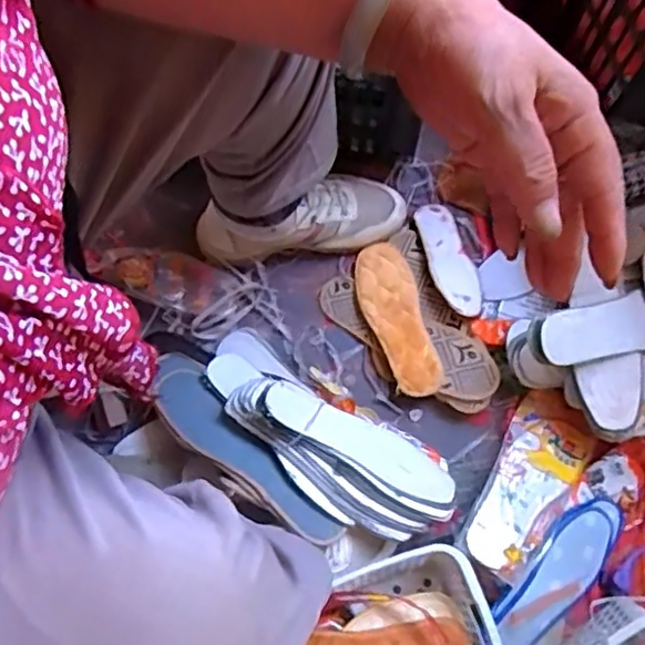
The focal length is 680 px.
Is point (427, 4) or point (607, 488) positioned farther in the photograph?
point (607, 488)

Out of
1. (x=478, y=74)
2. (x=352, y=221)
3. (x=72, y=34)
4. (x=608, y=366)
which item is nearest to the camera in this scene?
(x=478, y=74)

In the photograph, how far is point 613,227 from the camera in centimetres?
29.9

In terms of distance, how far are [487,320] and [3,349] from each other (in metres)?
0.609

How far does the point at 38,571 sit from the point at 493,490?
52.0 cm

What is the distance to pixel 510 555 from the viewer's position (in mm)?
692

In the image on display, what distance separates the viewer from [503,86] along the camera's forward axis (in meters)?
0.273

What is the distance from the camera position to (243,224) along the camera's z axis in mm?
749

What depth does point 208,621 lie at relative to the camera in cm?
30.1

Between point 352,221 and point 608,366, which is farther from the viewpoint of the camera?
point 352,221

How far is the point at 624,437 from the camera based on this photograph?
70.9 centimetres

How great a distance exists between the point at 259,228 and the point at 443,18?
1.564 feet

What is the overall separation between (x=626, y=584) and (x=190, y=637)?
0.591m

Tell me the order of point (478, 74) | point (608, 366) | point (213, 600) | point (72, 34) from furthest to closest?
point (608, 366) → point (72, 34) → point (213, 600) → point (478, 74)

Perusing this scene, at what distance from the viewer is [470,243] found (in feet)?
2.700

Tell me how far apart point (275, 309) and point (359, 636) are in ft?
1.195

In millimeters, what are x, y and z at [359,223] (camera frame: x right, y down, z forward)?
(44, -117, 802)

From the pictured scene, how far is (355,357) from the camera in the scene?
2.636 feet

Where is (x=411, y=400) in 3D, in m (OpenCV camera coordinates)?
(0.103, 0.090, 0.785)

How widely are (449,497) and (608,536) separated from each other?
7.04 inches

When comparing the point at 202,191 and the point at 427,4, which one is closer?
the point at 427,4

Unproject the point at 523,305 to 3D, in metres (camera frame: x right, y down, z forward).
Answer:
(0.235, -0.020, 0.799)

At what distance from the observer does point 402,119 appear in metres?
0.718
